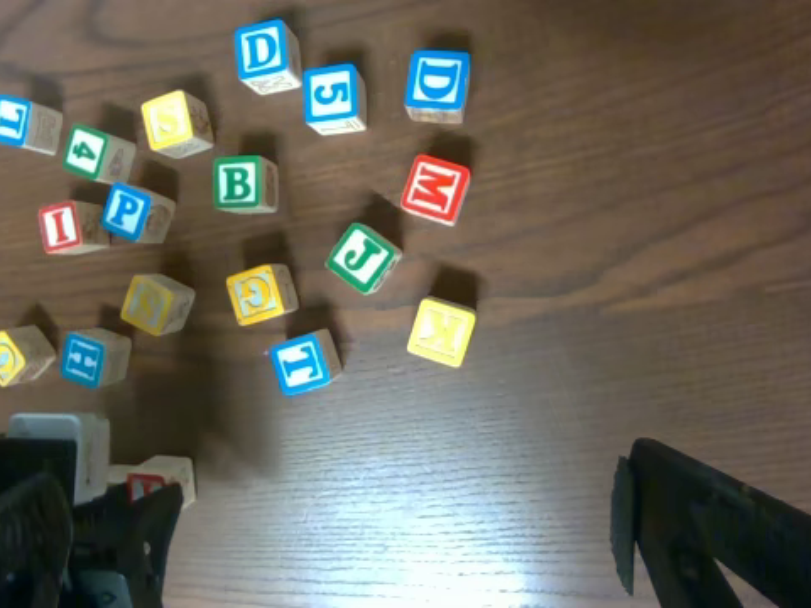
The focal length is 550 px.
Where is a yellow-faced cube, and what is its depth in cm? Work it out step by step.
Pixel: (259, 287)
Endpoints: (231, 302), (293, 283)
Apparent span = √((293 − 231)² + (302 − 283)²) = 65 px
Physical span ≈ 3.9 cm
Distance from the camera = focal length × physical span / apparent span = 550 × 3.9 / 65 = 33.0 cm
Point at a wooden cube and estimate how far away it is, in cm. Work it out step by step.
Pixel: (157, 303)
Endpoints: (127, 292), (186, 316)
Apparent span = √((186 − 127)² + (316 − 292)²) = 64 px
Physical span ≈ 4.0 cm
Distance from the camera = focal length × physical span / apparent span = 550 × 4.0 / 64 = 34.4 cm
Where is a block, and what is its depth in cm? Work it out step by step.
Pixel: (443, 326)
Endpoints: (433, 361), (450, 303)
Apparent span = √((450 − 433)² + (361 − 303)²) = 60 px
Physical span ≈ 3.3 cm
Distance from the camera = focal length × physical span / apparent span = 550 × 3.3 / 60 = 30.2 cm
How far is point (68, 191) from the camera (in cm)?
38.8
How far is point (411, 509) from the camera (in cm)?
33.5
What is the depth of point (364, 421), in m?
0.34
